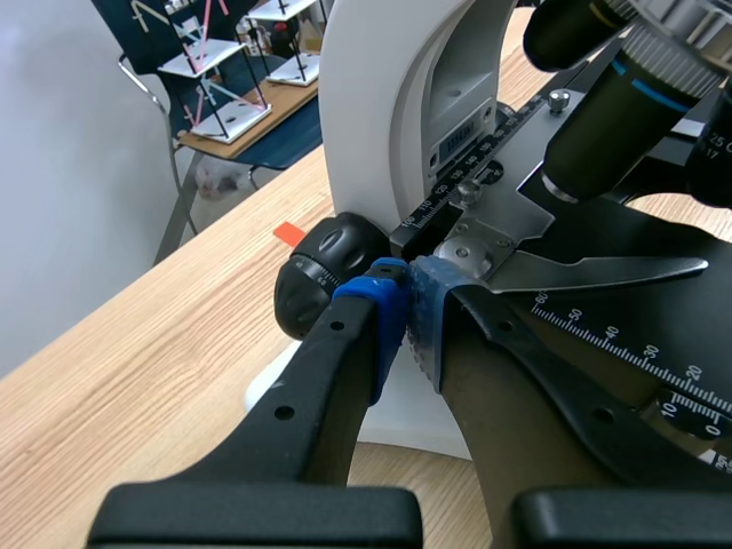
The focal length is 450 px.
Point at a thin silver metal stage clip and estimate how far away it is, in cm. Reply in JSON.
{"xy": [572, 273], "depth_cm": 13.0}
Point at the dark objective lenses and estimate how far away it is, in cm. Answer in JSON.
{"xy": [595, 137], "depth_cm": 11.2}
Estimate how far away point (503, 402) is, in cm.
8.5
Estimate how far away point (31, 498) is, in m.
0.305
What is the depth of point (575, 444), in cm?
6.4
